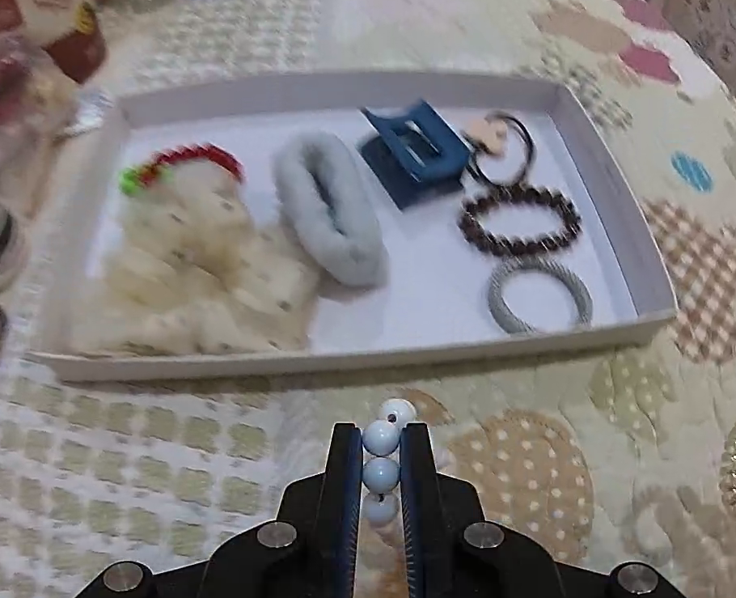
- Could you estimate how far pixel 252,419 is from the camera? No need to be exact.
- Approximately 9 inches.
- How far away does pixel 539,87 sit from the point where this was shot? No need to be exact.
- Approximately 13 inches.
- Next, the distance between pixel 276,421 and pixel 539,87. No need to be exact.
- Approximately 12 inches.
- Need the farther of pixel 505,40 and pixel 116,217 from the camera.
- Pixel 505,40.
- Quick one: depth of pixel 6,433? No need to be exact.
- Approximately 8 inches.
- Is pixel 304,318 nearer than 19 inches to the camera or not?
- Yep.
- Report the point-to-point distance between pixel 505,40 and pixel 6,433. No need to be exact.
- Approximately 20 inches.
